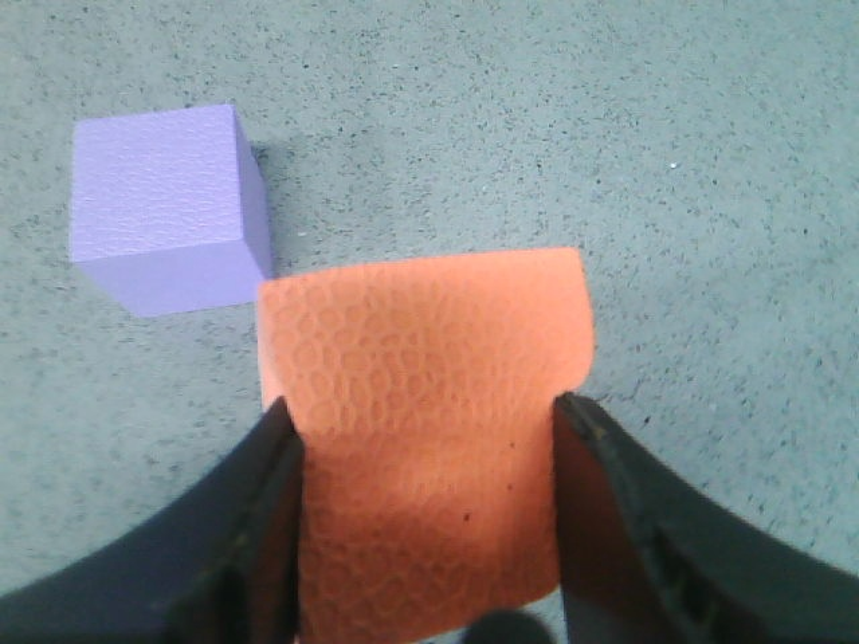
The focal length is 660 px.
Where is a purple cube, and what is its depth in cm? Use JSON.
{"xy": [168, 188], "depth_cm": 24.2}
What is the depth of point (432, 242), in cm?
30.3
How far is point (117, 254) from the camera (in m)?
0.233
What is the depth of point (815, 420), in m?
0.274
